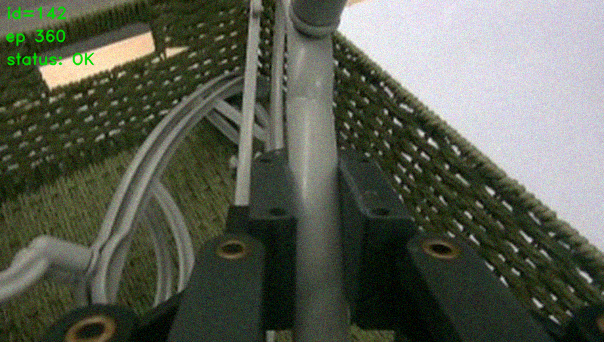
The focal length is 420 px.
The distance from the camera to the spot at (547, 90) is 0.436 m.
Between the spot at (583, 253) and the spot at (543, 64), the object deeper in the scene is the spot at (543, 64).
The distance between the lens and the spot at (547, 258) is 0.202 m.
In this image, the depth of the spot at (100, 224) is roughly 0.292 m.
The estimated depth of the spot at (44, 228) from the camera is 0.284 m.
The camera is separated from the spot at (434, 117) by 0.227 m.
